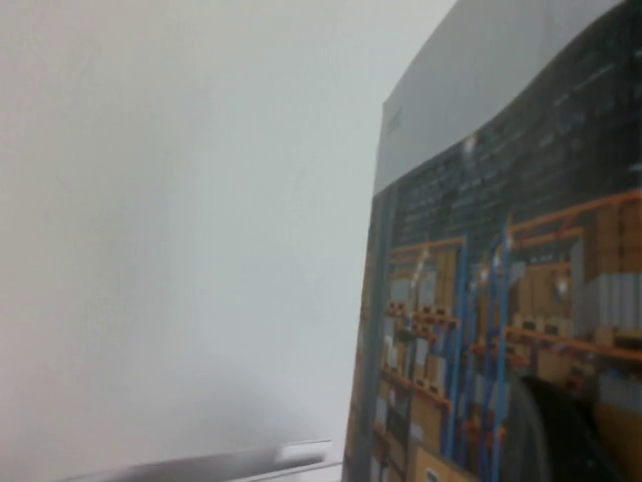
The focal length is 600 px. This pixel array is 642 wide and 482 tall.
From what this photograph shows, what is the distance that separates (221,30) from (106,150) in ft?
0.462

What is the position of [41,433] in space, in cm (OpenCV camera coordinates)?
(-24.9, 16.9, 56.1)

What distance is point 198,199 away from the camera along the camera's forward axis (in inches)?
21.29

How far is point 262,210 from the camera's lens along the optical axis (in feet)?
1.813

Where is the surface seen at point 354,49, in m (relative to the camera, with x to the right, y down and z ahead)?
(0.036, -0.177, 0.541)

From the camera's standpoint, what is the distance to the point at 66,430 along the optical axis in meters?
0.564

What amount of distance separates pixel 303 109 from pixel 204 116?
0.288ft

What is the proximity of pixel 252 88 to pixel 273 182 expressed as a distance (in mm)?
83

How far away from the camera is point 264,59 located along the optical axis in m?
0.529

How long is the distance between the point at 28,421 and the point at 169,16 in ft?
1.247

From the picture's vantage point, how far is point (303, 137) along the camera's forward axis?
54.8 cm

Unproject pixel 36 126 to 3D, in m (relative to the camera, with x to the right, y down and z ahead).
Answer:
(-0.229, -0.102, 0.506)

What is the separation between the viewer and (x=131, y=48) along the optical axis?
1.663 feet

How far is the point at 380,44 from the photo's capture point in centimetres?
54.5

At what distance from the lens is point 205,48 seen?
51.8 cm

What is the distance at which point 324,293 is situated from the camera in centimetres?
57.9

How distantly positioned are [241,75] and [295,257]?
169 millimetres

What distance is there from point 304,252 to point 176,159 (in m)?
0.143
